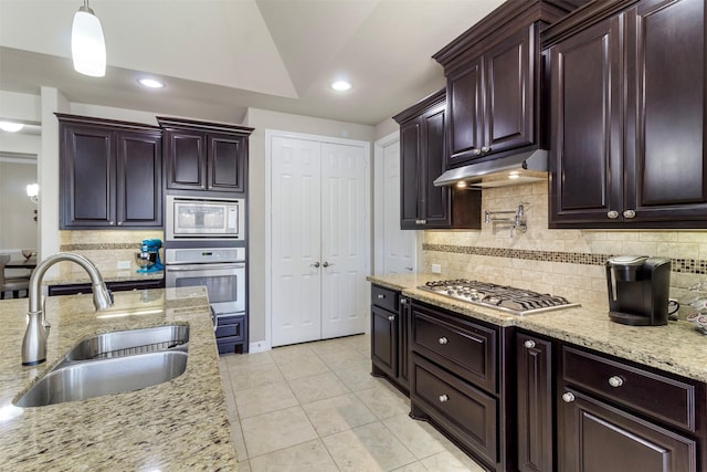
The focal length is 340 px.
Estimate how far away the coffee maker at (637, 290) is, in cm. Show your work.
Edge pixels: (637, 256), (637, 325)
Real size ≈ 31.9 cm
Apparent size = 325 - 256 = 69 px
Distance from the camera = focal length × real size / apparent size = 340 × 31.9 / 69 = 157.2 cm
